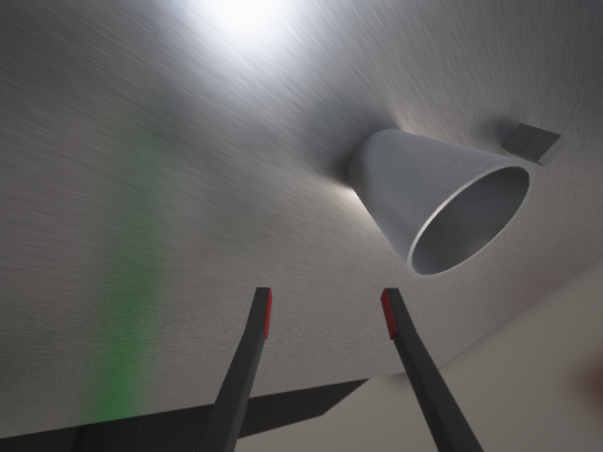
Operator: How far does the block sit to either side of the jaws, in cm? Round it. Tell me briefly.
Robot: Something like 20 cm right.
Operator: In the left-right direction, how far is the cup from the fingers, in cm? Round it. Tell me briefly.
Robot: Close to 5 cm right.
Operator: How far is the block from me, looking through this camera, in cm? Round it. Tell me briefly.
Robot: Somewhere near 23 cm.
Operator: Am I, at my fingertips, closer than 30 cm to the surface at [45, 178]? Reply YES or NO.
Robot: YES.
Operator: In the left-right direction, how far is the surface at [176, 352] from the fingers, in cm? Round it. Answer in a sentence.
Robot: That's 15 cm left.
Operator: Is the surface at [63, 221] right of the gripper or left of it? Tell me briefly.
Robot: The surface at [63, 221]? left.
